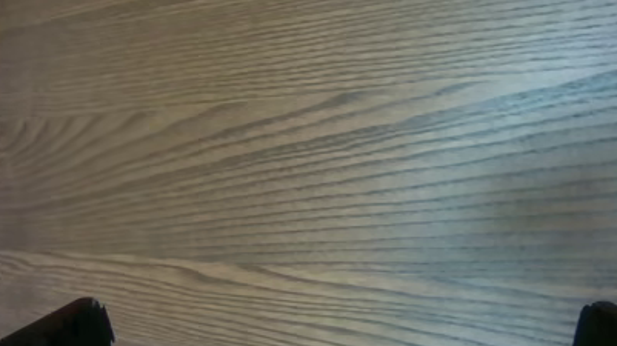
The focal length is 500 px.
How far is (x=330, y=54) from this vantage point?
0.334 meters

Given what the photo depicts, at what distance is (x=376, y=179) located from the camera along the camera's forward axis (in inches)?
12.80

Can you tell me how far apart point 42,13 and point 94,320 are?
453 mm

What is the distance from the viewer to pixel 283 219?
0.359 metres

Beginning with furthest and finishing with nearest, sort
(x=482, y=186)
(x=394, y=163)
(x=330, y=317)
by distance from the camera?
(x=330, y=317), (x=394, y=163), (x=482, y=186)

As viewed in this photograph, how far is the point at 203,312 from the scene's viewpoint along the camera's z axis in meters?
0.397

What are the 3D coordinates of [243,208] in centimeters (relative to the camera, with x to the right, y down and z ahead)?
(-4.7, 2.6, 37.4)

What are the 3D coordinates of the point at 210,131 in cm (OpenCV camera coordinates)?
(-7.4, -3.2, 38.3)

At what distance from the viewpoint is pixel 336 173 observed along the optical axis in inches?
13.31

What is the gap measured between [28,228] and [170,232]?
17.0 cm

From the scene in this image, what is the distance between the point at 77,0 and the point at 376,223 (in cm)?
32.7

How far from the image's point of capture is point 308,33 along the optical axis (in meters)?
0.340

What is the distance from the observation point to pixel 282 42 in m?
0.350

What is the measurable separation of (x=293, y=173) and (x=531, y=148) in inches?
6.22

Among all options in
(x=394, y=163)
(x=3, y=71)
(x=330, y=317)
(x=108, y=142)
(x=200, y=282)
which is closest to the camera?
(x=394, y=163)

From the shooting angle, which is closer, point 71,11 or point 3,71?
point 71,11

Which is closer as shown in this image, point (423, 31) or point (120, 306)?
point (423, 31)

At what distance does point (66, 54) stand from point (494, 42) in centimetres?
36.4

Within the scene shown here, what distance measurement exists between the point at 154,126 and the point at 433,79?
227 millimetres

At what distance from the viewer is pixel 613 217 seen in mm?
264

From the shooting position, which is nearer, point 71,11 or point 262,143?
point 262,143

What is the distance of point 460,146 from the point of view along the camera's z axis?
0.980 ft

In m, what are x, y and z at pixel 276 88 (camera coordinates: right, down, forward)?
(-0.022, -0.060, 0.355)
